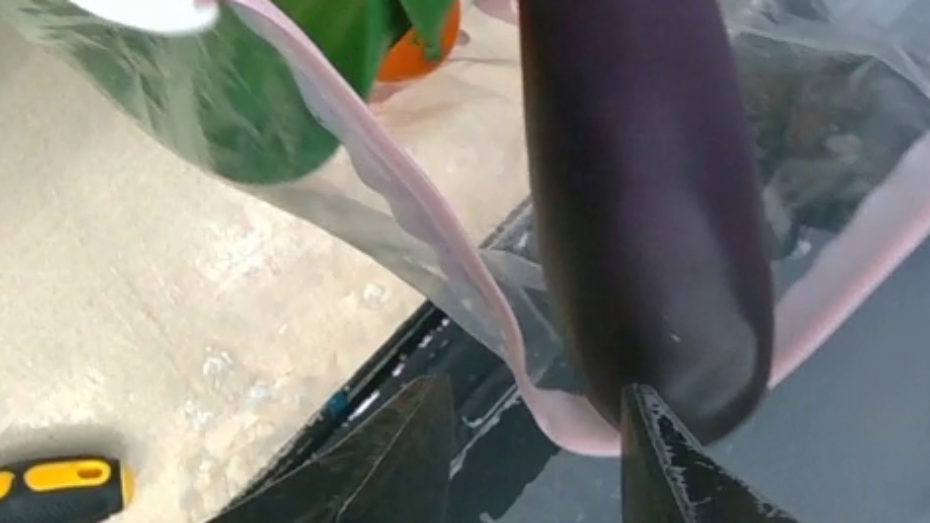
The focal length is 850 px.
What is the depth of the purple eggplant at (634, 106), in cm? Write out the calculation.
Physical size ≈ 4.5 cm
Opposite edges: (526, 121), (739, 93)
Size in pixels = √((739 − 526)² + (121 − 93)²) = 215 px
Distance = focal length × physical size / size in pixels = 850 × 4.5 / 215 = 17.8 cm
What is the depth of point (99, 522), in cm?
33.4
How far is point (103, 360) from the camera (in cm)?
34.5
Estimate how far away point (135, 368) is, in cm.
35.3
